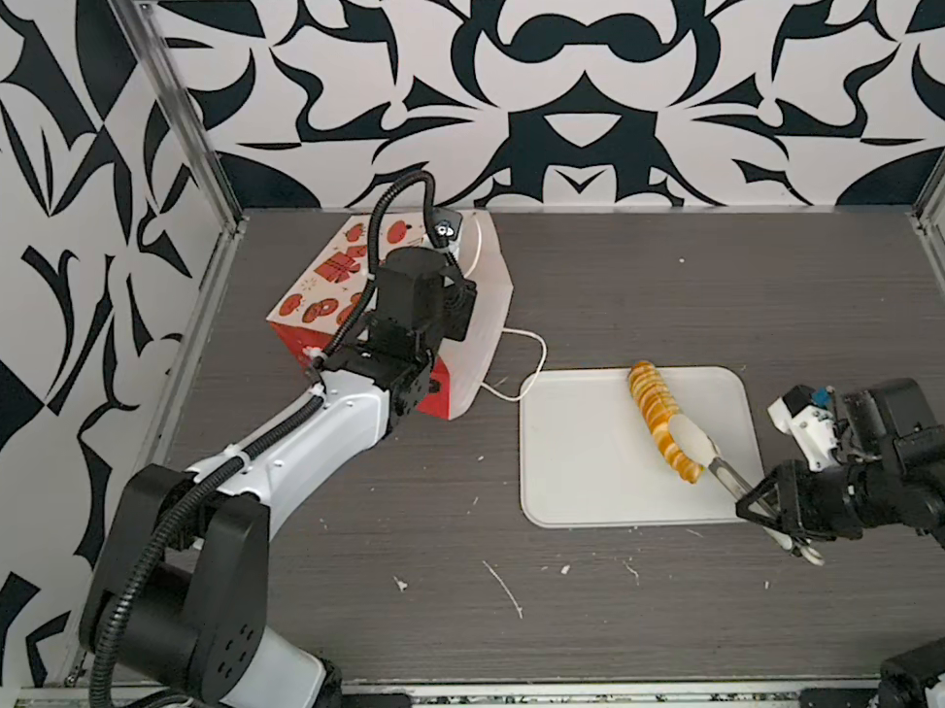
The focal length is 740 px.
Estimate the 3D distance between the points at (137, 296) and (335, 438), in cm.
60.3
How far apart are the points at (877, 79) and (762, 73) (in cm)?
17.2
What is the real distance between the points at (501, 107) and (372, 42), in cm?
20.9
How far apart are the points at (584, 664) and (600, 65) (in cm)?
78.2
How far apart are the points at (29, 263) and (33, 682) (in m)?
0.46
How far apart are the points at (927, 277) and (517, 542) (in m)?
0.78
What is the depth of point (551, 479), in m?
0.92
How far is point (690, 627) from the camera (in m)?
0.82
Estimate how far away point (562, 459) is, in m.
0.94
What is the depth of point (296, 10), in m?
1.00
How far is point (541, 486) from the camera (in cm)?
92.4
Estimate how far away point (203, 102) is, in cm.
112.4
